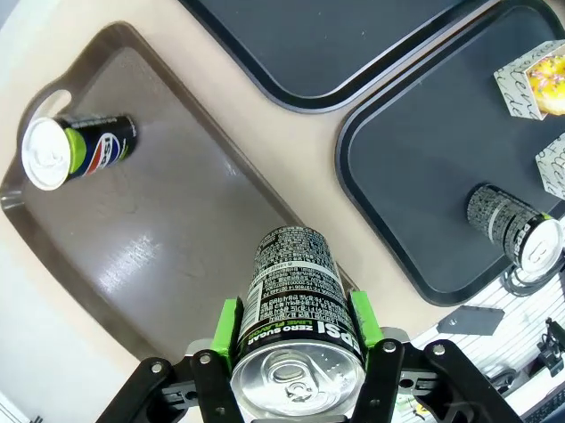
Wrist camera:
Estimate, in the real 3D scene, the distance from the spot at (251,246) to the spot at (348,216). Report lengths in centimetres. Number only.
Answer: 10
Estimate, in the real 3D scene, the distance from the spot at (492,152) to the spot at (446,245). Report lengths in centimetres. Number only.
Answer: 12
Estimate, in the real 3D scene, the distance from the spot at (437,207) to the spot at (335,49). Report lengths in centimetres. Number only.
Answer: 19
